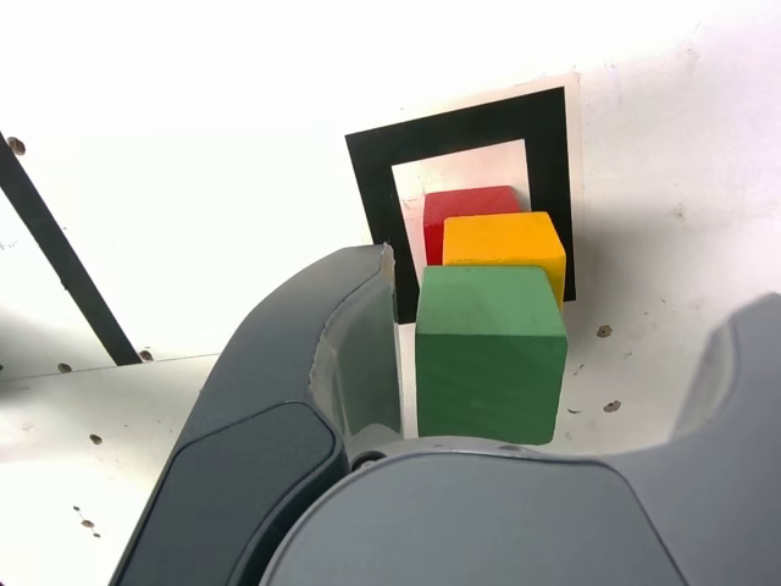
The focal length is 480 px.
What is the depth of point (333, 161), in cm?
22.7
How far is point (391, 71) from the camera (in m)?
0.205
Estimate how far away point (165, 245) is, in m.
0.261
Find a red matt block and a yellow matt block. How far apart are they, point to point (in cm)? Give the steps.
Red matt block: pixel (483, 200), depth ≈ 21.2 cm
Yellow matt block: pixel (500, 238), depth ≈ 17.1 cm
Difference in the image plane ≈ 2.2 cm
Depth difference = 21.2 − 17.1 = 4.1 cm
Straight-line distance = √(difference in the image plane² + depth difference²) = √(2.2² + 4.1²) = 4.7 cm
